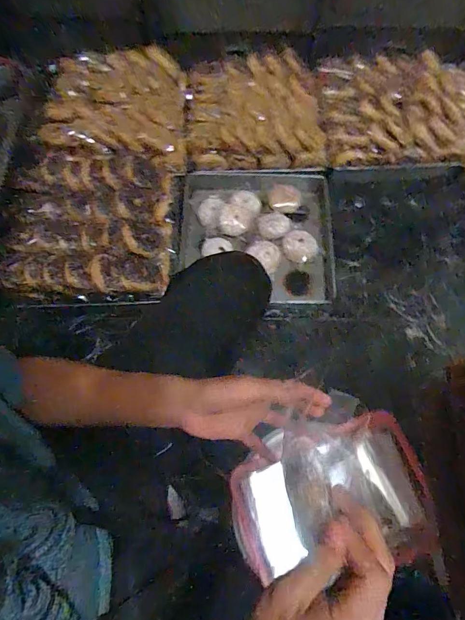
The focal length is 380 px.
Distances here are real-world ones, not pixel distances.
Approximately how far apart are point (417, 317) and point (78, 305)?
90.0cm

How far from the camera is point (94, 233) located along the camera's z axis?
93.5 cm

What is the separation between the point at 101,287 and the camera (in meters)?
0.897

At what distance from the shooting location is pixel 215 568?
0.441 m

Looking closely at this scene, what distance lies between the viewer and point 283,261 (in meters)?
1.059

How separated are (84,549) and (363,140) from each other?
3.856 ft

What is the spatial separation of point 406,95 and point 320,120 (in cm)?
25.5

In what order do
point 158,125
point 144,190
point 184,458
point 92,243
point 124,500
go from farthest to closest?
point 158,125
point 144,190
point 92,243
point 184,458
point 124,500

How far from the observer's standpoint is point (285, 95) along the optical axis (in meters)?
1.115

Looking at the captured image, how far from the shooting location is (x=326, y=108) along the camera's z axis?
44.80 inches

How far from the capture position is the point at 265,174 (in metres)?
1.158

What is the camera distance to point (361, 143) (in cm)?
112.2

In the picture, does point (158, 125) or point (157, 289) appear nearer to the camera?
point (157, 289)

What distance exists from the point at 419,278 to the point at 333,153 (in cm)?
44.5

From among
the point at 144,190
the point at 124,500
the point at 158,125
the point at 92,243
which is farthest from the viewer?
the point at 158,125

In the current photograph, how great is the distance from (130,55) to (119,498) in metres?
1.222

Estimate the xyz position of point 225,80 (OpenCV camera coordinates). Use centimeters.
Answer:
(-2.0, -71.2, 121.9)

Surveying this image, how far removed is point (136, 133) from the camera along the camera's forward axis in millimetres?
1088

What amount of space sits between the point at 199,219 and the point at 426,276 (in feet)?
2.180

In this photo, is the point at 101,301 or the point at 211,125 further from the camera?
the point at 211,125

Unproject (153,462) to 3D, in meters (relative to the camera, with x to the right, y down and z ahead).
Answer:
(-0.098, 0.190, 0.458)

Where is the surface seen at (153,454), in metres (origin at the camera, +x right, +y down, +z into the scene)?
(-0.098, 0.181, 0.461)
